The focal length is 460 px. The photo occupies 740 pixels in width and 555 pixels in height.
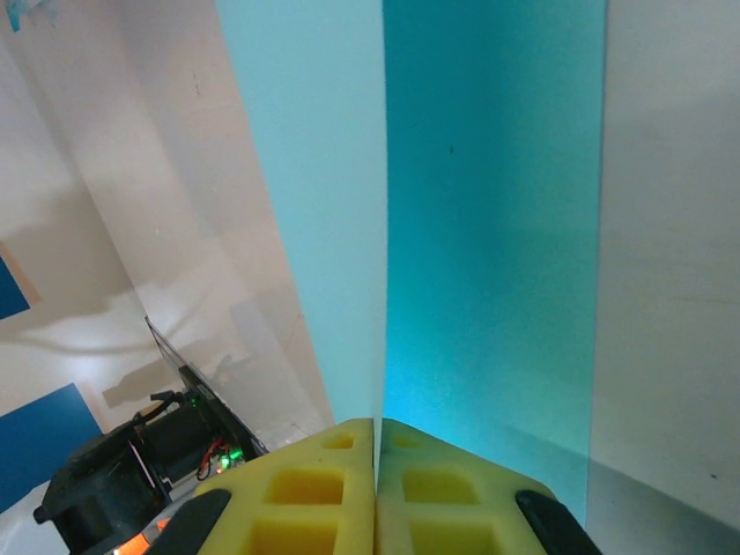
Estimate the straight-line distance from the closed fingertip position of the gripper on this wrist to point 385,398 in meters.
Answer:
0.04

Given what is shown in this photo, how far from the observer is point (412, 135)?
3.18 inches

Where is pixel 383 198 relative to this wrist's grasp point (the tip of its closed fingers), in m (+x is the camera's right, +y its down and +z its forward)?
(0.002, -0.050, 0.000)

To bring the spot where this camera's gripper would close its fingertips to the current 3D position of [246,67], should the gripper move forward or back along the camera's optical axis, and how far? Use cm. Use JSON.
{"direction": "forward", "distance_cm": 2.5}

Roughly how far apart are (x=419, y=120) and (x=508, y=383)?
0.169 feet

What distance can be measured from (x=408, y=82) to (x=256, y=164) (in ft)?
0.25

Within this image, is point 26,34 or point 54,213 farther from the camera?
point 54,213

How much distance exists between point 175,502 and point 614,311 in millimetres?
461

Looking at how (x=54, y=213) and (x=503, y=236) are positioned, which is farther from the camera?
(x=54, y=213)

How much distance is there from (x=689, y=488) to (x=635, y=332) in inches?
1.00

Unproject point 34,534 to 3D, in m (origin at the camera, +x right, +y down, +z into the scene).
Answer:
(-0.263, 0.202, 0.355)

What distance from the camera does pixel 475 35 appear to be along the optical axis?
0.207ft

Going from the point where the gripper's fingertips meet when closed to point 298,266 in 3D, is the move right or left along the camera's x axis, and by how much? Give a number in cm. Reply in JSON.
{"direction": "left", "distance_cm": 2.3}

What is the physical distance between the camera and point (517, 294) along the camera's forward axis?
76mm

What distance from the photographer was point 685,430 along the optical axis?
6.2 cm

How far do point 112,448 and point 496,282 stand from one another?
426mm

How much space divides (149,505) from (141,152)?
311 millimetres

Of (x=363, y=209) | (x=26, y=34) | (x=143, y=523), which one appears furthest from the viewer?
(x=26, y=34)

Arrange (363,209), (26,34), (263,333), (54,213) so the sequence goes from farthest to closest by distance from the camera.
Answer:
(54,213) > (26,34) > (263,333) > (363,209)

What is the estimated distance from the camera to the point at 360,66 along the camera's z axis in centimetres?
8.4

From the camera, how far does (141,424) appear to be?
1.382 feet

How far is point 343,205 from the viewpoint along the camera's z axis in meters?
0.11

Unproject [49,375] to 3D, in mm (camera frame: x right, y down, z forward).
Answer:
(-450, 138, 636)

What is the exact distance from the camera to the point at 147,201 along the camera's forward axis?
1.020 ft

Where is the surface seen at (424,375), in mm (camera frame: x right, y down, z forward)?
(14, 23, 109)

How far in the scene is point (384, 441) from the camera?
79 millimetres
